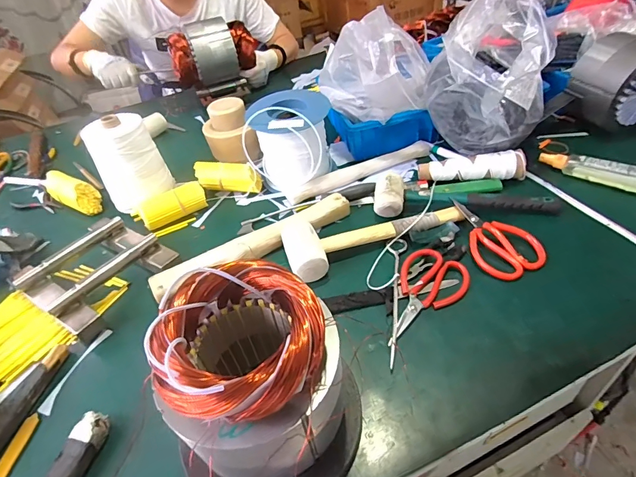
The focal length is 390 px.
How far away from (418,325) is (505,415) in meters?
0.133

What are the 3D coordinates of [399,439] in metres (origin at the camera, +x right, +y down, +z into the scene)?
(0.086, 0.212, 0.409)

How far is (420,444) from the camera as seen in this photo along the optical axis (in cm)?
40.6

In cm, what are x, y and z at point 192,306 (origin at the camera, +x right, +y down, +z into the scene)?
(-10.6, 5.7, 32.7)

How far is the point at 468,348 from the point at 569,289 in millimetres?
175

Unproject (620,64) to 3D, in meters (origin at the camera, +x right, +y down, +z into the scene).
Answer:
(0.518, -0.298, 0.662)

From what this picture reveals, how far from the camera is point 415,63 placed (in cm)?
75.2

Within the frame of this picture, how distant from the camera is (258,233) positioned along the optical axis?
61.3 cm

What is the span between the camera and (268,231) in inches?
24.05

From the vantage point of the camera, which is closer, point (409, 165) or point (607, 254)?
point (607, 254)

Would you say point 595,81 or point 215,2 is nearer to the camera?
point 595,81

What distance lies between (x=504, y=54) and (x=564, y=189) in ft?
0.860

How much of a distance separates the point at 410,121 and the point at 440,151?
0.085 metres

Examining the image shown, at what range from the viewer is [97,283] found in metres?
0.561

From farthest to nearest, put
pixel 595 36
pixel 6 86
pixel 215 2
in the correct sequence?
pixel 6 86 → pixel 215 2 → pixel 595 36

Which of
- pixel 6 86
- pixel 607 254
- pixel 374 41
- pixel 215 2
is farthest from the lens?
pixel 6 86

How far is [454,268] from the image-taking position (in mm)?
552

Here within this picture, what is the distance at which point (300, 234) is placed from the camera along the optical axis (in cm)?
58.7

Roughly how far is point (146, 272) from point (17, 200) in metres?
0.424

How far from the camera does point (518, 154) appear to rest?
2.148ft

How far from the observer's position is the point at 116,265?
0.573m
